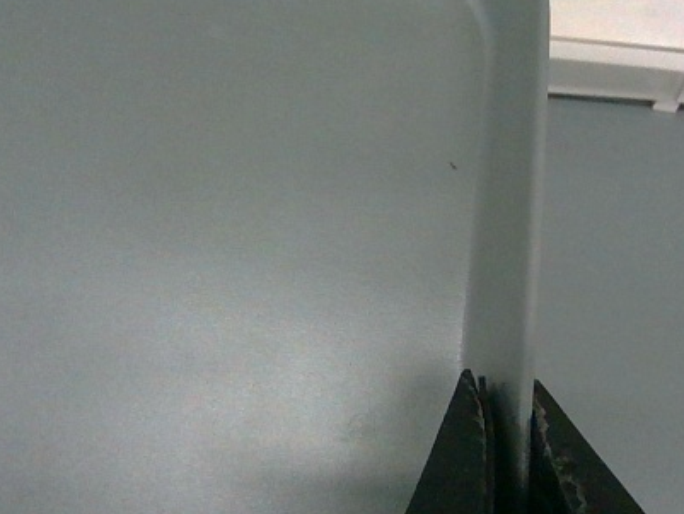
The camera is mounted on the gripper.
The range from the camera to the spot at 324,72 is 5 inches.
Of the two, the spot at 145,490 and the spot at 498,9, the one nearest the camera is the spot at 145,490.
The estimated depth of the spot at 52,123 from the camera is 5 inches.
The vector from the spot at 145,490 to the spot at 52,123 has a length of 3 inches.
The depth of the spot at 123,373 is 4 inches.
